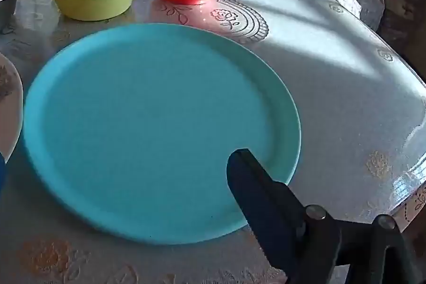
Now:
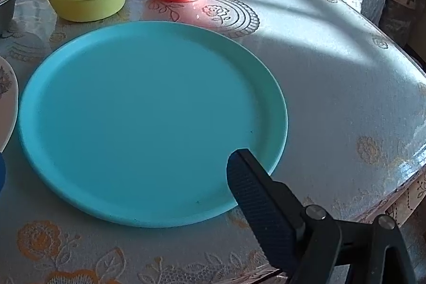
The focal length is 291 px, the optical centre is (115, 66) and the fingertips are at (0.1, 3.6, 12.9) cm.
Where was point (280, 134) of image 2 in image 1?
[293, 148]
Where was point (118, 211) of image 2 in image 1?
[128, 227]
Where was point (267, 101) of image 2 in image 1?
[280, 113]
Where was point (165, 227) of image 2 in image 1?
[179, 244]
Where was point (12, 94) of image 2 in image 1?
[16, 97]
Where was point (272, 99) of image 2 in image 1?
[285, 111]
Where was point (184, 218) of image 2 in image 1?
[198, 235]
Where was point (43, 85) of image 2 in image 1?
[48, 87]
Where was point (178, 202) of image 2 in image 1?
[191, 218]
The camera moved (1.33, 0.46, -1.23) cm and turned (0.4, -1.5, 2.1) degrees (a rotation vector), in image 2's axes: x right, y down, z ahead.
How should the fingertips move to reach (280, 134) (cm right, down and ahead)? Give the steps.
In image 1: (293, 148)
Lens distortion: too large to triangulate
Depth ≈ 17.5 cm
Right of the camera ≈ 11.5 cm
Down from the camera ≈ 4.8 cm
From the fingertips = (right, down, depth) − fingertips = (11.5, 4.8, 17.5) − (0.1, 3.6, 12.9) = (11.4, 1.2, 4.6) cm
Between the fingers? no
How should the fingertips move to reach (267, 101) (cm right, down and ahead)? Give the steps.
In image 1: (280, 113)
Lens distortion: too large to triangulate
Depth ≈ 20.6 cm
Right of the camera ≈ 12.0 cm
Down from the camera ≈ 2.8 cm
From the fingertips = (right, down, depth) − fingertips = (12.0, 2.8, 20.6) − (0.1, 3.6, 12.9) = (11.9, -0.8, 7.7) cm
Between the fingers? no
